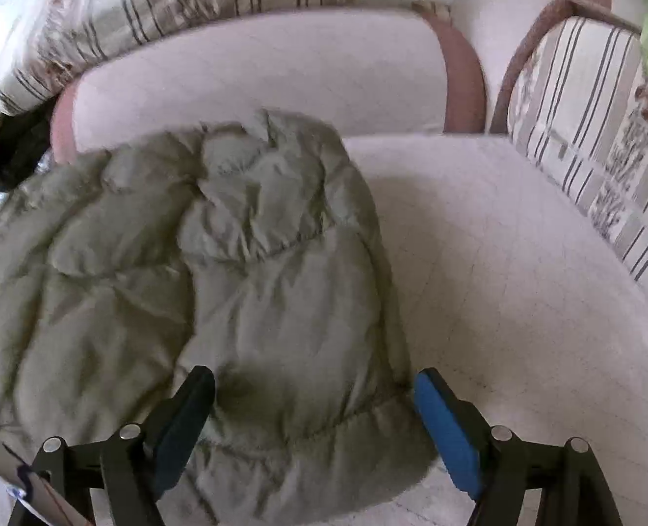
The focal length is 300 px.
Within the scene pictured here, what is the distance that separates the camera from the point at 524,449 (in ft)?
0.185

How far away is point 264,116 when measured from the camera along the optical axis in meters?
0.244

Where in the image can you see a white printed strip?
(25,480)

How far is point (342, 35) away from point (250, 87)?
17.1cm

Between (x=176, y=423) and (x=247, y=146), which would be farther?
(x=247, y=146)

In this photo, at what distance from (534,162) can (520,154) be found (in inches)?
1.17

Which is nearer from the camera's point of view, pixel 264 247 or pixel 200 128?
pixel 264 247

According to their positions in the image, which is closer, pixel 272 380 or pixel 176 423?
pixel 176 423

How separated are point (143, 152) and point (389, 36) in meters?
0.425

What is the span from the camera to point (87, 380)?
98 mm

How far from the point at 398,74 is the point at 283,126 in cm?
30.4

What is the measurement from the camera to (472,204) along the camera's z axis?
32.1 centimetres

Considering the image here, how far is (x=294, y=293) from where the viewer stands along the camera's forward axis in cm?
13.0

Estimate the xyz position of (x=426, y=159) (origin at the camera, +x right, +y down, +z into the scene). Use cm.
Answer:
(14.1, -14.6, 38.9)

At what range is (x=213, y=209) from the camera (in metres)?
0.173

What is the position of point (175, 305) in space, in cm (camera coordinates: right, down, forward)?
(-7.0, 1.9, 12.9)

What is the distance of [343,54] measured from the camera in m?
0.392

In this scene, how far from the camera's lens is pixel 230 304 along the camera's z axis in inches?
5.09
